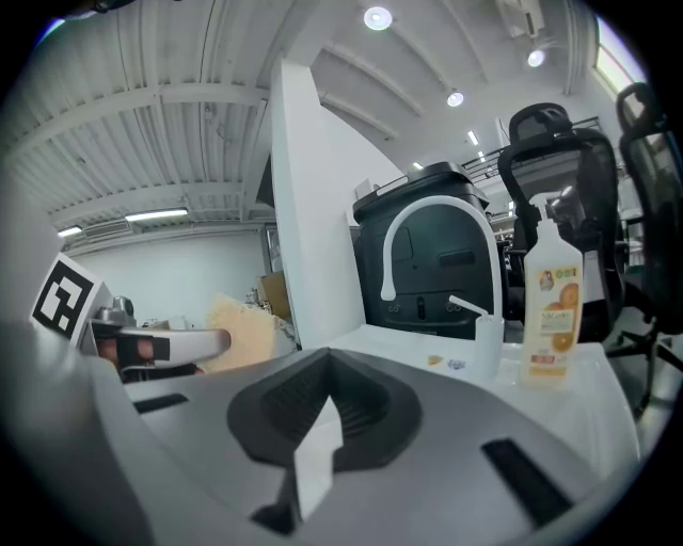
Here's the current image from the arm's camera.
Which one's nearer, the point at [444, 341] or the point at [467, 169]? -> point at [444, 341]
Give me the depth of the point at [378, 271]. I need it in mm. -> 689
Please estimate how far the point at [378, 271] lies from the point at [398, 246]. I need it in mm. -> 143
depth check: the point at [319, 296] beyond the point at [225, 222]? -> No.
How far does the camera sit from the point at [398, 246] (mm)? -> 601
